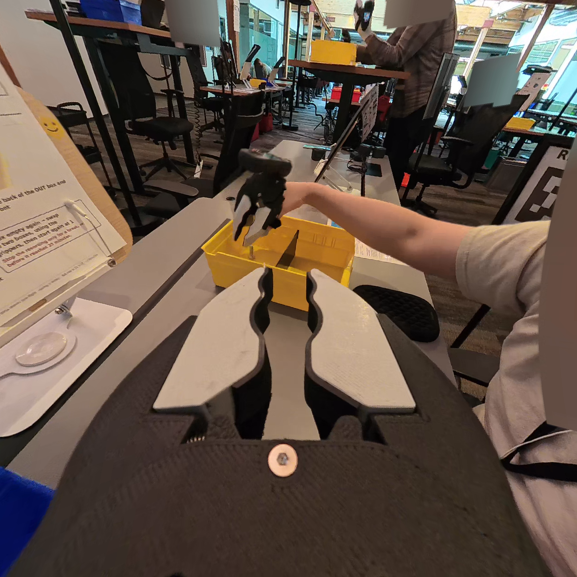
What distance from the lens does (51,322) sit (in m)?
0.440

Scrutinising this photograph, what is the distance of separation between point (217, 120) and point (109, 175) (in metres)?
2.541

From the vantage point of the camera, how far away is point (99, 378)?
38.1cm

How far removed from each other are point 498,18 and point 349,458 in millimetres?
7900

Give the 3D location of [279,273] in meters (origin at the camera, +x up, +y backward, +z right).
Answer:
(0.027, -0.464, -0.014)

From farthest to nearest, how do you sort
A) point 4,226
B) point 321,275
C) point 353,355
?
point 4,226, point 321,275, point 353,355

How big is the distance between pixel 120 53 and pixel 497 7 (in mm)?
6653

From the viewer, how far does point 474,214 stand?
9.193ft

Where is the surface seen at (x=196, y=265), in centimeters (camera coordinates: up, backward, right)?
(5.7, -60.6, -22.1)

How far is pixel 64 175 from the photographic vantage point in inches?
13.15

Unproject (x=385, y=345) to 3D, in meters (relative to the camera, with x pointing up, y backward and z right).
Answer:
(-0.019, -0.081, 0.032)

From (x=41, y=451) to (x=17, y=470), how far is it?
24 mm

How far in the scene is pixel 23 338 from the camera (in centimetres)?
41.3

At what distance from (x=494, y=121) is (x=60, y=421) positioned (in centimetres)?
282.9

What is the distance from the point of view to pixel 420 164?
2074mm

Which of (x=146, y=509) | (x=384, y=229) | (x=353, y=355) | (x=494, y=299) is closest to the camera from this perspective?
(x=146, y=509)

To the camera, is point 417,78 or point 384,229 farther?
point 417,78

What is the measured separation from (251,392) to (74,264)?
386 mm

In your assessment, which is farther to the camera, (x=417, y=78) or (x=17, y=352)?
(x=417, y=78)

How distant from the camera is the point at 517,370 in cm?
34.8

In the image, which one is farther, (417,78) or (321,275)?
(417,78)

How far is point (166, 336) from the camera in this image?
1.469ft

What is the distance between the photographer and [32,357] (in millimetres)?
384
